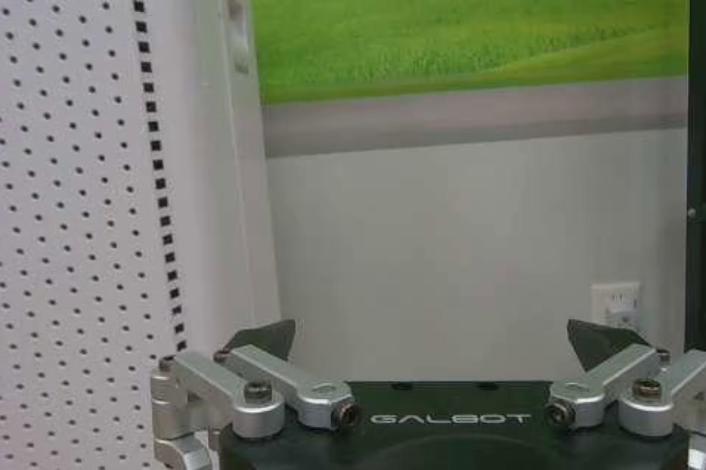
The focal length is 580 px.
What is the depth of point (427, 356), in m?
1.015
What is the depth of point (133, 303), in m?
0.434
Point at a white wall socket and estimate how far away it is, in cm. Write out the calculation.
Pixel: (615, 300)
Edges: (591, 306), (638, 306)
Size in pixels = 638 - 591 = 47 px
Real size: about 7.9 cm
Distance from the camera = focal length * real size / size in pixels = 580 * 7.9 / 47 = 97.5 cm
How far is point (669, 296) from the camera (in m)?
1.010
